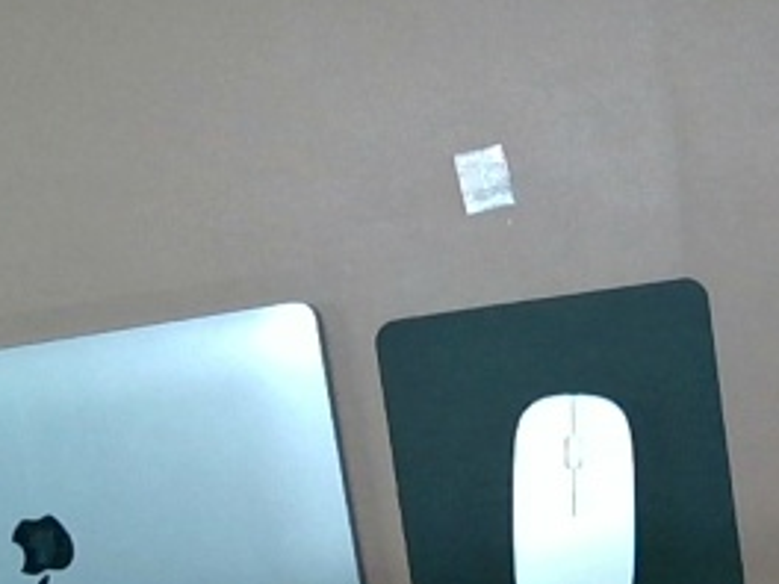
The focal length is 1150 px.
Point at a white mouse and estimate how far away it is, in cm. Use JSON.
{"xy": [573, 464], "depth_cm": 54.6}
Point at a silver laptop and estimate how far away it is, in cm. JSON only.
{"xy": [48, 553], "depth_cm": 57.0}
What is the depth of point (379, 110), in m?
0.557
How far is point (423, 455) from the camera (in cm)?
56.8
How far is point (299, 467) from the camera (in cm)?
56.1
